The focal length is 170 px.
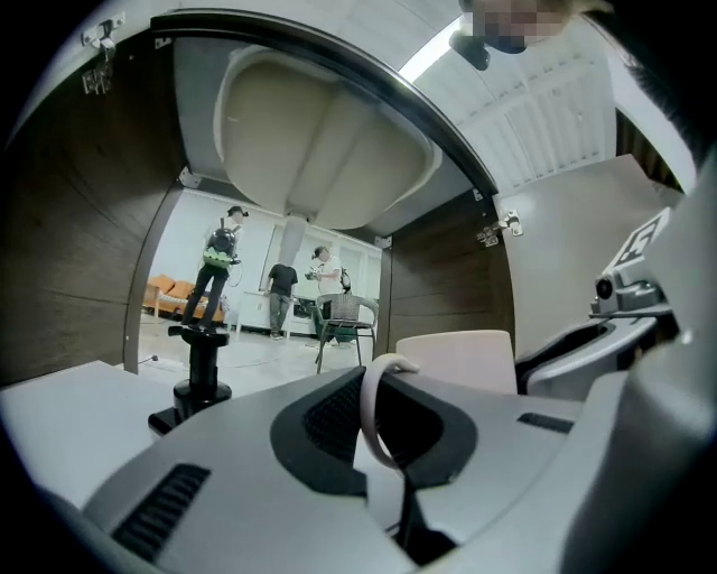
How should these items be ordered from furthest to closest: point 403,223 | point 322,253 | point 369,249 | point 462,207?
point 369,249 > point 322,253 > point 403,223 > point 462,207

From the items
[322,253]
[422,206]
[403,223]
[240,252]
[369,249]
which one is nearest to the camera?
[422,206]

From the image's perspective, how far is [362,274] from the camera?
4865 mm

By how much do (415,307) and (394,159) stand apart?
0.386 metres

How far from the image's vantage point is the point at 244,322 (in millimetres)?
2668

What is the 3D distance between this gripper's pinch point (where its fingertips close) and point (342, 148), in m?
0.303

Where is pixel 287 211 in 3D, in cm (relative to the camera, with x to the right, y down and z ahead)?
(-14.3, -14.8, 29.9)

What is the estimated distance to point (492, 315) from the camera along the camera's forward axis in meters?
0.298

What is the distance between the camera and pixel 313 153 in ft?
0.734

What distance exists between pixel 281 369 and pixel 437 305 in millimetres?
1146

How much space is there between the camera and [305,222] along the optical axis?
0.305 metres

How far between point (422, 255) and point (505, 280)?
254 millimetres

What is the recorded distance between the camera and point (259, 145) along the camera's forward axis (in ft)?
0.674

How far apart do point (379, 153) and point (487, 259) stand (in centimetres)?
31.6

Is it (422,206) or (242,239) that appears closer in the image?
(422,206)

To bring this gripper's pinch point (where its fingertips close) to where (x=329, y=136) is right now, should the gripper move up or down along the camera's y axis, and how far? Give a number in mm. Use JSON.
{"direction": "up", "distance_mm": 287}

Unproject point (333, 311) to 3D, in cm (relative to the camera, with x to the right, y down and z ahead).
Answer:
(-24.7, 22.0, 150.7)

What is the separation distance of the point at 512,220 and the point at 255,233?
427.6 centimetres

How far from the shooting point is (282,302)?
2909 mm

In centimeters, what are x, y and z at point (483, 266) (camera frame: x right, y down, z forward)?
(27.8, -4.7, 33.3)

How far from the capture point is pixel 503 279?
288mm

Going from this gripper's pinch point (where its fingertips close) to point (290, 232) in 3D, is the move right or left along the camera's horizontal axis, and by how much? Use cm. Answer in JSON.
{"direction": "left", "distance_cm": 13.7}

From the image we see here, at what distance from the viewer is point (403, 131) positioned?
9.54 inches

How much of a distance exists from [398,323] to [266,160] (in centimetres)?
53.7

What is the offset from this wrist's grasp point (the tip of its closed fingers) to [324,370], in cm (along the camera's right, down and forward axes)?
(-28.7, 59.0, 109.7)

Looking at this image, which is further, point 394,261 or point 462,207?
point 394,261

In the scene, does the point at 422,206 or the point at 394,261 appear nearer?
the point at 422,206
